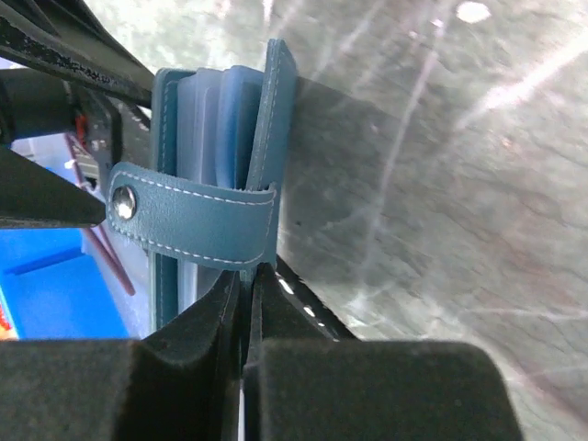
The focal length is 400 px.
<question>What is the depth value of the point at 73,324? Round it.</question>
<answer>47 cm</answer>
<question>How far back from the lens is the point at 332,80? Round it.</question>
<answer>16 cm</answer>
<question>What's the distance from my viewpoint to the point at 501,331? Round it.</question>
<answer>13 cm</answer>
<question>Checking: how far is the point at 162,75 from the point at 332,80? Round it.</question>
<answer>7 cm</answer>
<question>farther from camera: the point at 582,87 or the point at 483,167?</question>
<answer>the point at 483,167</answer>
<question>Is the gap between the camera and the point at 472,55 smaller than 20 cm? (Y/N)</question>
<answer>Y</answer>
